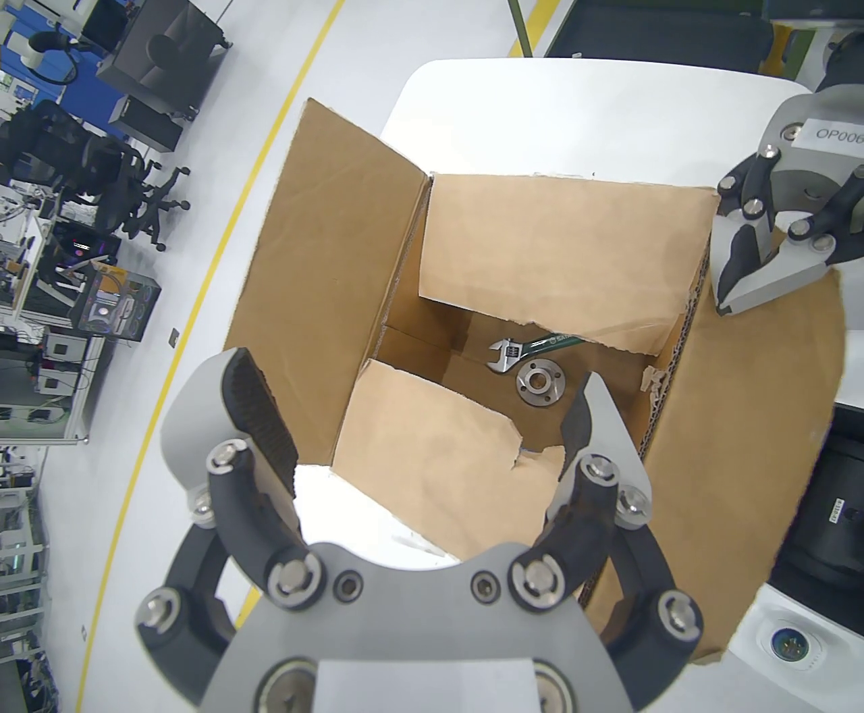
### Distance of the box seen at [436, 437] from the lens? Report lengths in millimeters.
264 mm

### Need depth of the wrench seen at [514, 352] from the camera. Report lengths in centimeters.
40.0 cm

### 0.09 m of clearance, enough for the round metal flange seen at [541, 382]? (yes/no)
Yes

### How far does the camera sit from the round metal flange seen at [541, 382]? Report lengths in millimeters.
381 mm

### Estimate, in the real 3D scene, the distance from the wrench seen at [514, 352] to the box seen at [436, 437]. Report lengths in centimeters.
18.5 cm

